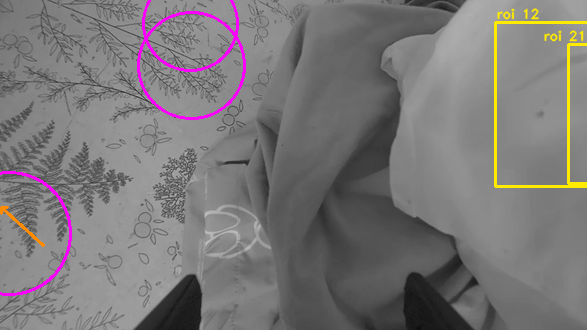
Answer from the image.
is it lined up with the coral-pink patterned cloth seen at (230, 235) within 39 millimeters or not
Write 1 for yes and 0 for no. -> 0
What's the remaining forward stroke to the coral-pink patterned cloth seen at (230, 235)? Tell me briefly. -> Roughly 74 millimeters ahead of the tips.
